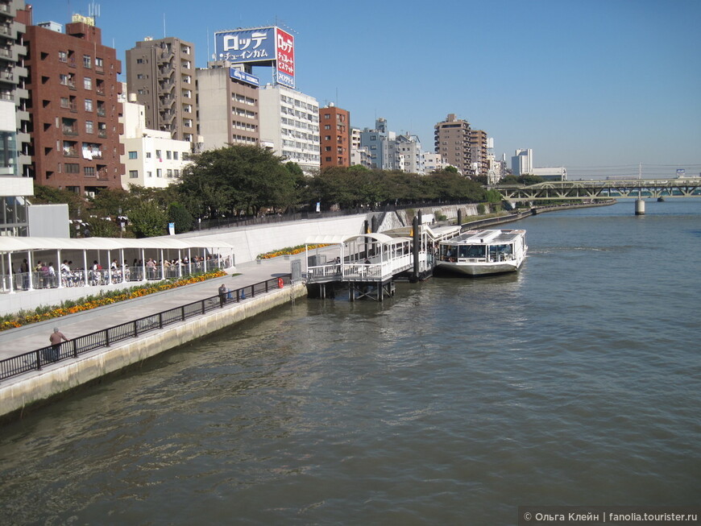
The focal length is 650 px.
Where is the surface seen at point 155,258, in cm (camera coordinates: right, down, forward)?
(-1108, -28, 3712)

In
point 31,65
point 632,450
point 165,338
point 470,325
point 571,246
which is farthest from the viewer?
point 571,246

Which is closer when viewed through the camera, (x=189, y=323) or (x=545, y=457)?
(x=545, y=457)

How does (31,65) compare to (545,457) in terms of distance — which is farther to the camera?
(31,65)

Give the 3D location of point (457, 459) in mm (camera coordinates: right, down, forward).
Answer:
(2644, 4868, 16141)

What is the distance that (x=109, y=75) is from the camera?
67.9 meters

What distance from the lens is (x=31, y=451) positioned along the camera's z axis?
55.2 feet

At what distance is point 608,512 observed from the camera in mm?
13695

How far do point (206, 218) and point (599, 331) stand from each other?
42.9m

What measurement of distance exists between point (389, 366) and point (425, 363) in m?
1.37

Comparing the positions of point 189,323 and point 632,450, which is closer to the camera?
point 632,450

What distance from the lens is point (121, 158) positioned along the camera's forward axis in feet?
256

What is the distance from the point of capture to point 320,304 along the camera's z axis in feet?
126

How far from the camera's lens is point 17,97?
5606cm

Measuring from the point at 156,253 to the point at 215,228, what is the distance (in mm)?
14762

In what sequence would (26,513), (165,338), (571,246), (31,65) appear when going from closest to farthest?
(26,513)
(165,338)
(31,65)
(571,246)

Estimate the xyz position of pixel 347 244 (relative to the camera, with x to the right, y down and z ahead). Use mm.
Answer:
(-201, -1323, 46531)

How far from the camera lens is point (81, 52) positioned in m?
64.6

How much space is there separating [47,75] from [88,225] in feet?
80.4

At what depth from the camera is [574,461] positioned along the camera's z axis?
1588cm

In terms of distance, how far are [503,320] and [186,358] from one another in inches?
623

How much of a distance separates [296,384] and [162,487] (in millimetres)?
7713

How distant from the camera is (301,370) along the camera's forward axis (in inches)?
942
